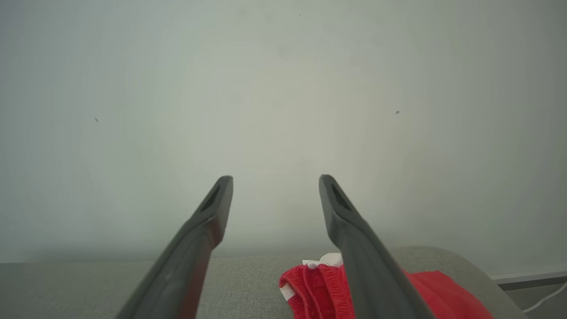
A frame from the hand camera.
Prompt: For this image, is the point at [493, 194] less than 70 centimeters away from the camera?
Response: yes

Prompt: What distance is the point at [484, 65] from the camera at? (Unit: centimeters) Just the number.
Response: 36.9

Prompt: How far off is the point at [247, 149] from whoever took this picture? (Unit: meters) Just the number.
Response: 0.427

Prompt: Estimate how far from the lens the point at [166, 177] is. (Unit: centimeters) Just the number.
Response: 44.3

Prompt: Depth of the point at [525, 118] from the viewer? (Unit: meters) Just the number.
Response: 0.400

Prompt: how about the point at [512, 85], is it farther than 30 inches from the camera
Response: no

